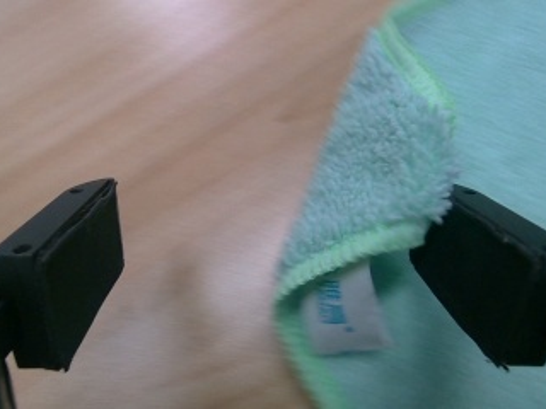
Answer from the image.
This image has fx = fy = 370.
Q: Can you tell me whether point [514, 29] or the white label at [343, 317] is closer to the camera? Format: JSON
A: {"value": "white label at [343, 317]"}
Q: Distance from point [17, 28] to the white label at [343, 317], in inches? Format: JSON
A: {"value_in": 7.8}
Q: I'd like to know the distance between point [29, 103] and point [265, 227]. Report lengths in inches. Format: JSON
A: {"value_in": 4.7}
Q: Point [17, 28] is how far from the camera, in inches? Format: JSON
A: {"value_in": 6.7}
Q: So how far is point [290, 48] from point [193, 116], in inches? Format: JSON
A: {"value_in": 1.9}
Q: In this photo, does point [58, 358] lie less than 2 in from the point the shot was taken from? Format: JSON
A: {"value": false}
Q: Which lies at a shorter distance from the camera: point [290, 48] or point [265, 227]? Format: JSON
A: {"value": "point [265, 227]"}
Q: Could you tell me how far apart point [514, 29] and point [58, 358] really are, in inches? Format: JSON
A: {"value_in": 7.2}
